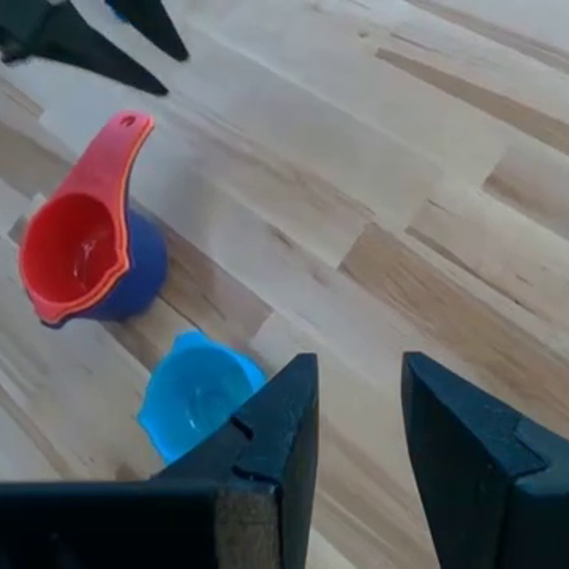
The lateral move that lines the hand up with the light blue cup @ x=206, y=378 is 8 cm left.
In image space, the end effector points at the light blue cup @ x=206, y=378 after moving down.
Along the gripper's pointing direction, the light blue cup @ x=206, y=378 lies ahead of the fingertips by 18 cm.
